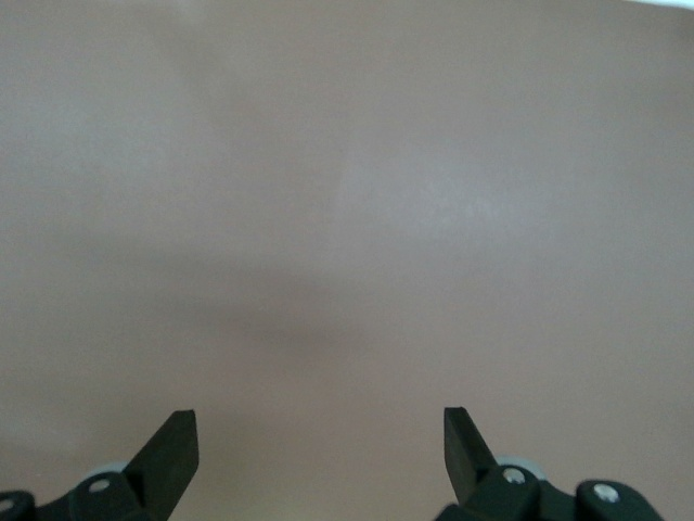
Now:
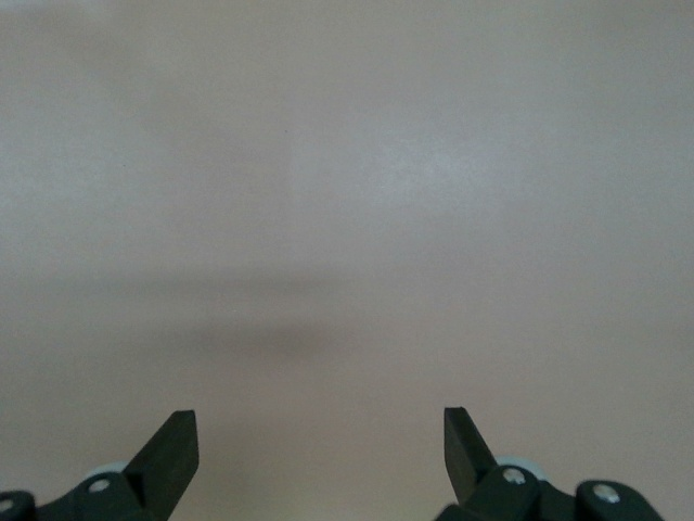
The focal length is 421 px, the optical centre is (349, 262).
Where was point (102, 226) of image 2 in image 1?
[155, 206]
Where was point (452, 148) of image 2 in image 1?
[495, 194]
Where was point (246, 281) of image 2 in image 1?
[277, 282]
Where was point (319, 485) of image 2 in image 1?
[307, 489]
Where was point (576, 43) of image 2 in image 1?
[631, 117]
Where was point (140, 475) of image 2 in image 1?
on the gripper
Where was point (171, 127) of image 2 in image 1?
[237, 128]
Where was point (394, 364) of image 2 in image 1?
[401, 387]
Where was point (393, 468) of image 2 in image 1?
[381, 487]
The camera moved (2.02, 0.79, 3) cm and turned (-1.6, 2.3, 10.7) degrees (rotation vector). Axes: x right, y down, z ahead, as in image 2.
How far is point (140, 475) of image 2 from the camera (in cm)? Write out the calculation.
Match in image 1: it moves with the camera, so can't triangulate
Depth ≈ 11.4 cm
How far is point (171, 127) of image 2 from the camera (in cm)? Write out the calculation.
Match in image 1: (237, 128)
Lens distortion: small
With the camera's turn undone = (237, 128) rotated by (1.6, -2.3, -10.7) degrees = (193, 139)
Shift in x = 193 − 171 = 22 px
Pixels from centre = 193 − 349 = -156 px
Depth = (focal length × move right − pixels from centre × move ahead) ÷ shift = (421 × 2.02 − (-156) × 3) ÷ 22 = (850.42 − (-468)) ÷ 22 = 1318.42 ÷ 22 = 59.9 cm
